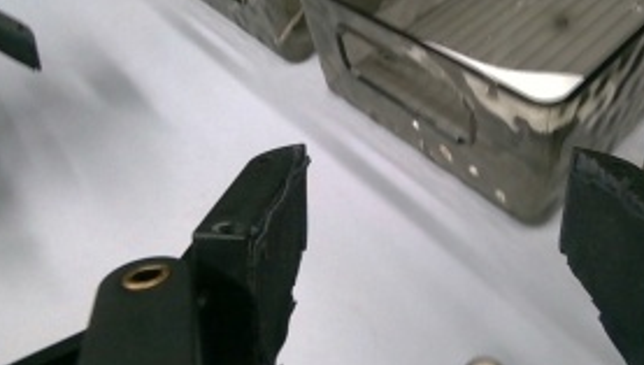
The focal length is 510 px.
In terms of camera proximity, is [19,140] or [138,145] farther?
[19,140]

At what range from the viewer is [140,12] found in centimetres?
40.0

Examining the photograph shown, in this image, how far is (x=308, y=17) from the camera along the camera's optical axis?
249 mm

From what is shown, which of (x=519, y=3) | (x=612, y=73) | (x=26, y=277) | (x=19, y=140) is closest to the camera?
(x=612, y=73)

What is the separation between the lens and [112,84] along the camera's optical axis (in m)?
0.349

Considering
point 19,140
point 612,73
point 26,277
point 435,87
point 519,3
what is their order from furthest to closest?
point 19,140 > point 519,3 > point 26,277 > point 435,87 > point 612,73

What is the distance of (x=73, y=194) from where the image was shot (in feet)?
0.966

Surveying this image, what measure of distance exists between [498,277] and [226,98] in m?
0.193

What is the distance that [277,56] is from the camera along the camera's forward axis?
0.326 metres

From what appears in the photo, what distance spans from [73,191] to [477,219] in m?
0.219

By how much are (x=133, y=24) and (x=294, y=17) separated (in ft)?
0.526

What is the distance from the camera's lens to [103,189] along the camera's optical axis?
29.1 centimetres

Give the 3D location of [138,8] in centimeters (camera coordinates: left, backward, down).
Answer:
(14.2, -40.6, -13.7)

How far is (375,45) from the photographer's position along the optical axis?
0.212m

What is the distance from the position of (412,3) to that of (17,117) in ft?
0.879

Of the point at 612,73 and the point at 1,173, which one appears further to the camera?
the point at 1,173

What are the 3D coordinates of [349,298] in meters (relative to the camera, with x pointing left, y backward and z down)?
(-0.012, -0.214, 0.048)

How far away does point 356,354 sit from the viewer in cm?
20.0

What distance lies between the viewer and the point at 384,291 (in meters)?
0.211

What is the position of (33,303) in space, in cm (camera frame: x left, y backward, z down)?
(13.2, -25.6, 5.5)

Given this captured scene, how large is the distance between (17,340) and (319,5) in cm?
20.2

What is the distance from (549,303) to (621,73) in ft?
0.299
